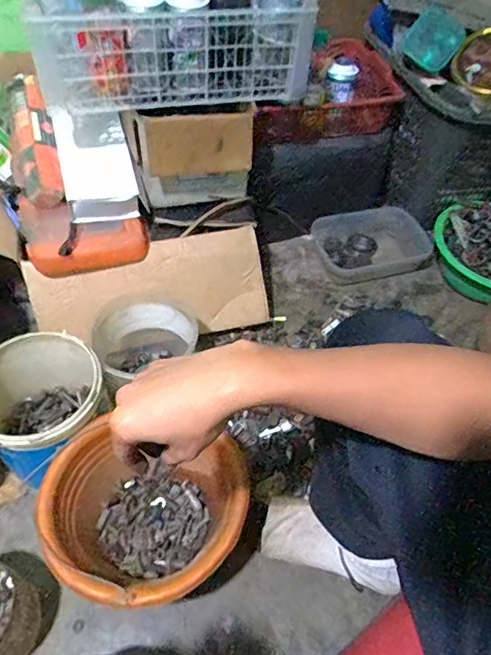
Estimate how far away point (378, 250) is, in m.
1.11
